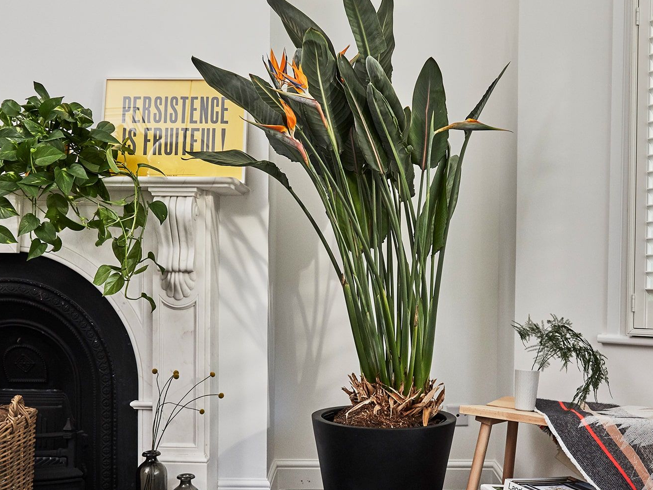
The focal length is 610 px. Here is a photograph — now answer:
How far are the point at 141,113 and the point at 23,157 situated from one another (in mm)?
523

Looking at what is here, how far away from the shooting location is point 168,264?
229 cm

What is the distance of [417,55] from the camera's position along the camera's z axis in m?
2.76

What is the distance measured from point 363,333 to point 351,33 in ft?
5.08

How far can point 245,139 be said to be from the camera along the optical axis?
246 cm

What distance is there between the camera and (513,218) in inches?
97.0

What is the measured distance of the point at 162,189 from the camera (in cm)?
227

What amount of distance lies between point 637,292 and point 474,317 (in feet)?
2.72

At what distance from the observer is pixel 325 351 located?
2735 mm

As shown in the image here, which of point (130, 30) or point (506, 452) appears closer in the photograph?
point (506, 452)

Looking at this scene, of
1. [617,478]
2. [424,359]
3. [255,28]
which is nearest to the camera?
[617,478]

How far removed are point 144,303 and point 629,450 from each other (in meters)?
1.71

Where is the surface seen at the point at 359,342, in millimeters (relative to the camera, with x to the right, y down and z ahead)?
(107, 311, 1939)

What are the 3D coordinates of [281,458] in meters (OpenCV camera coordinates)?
(-0.20, 0.95, 2.74)

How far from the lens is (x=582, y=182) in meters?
2.15

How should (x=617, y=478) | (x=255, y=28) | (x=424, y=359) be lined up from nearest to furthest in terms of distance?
(x=617, y=478) → (x=424, y=359) → (x=255, y=28)

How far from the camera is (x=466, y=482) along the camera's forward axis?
2.67 meters

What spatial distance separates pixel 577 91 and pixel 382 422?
1.37 meters

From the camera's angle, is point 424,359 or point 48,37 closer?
point 424,359

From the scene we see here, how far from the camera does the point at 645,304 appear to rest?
196 cm

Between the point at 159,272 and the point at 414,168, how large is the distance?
1.17 metres

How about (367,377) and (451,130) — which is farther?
(451,130)

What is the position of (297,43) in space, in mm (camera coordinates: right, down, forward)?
(-90, -654, 2027)
